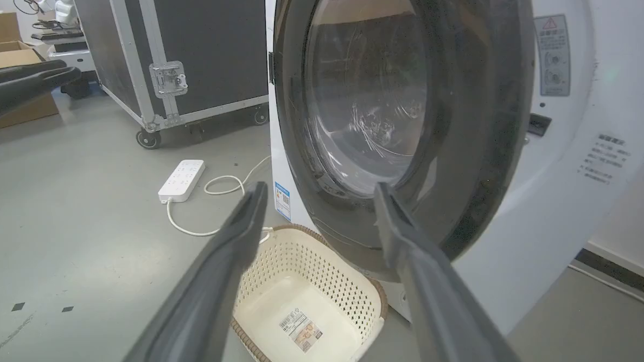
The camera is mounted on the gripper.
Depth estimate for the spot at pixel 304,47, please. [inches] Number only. 18.7
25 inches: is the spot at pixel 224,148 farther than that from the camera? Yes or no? yes
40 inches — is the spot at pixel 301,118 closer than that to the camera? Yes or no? yes
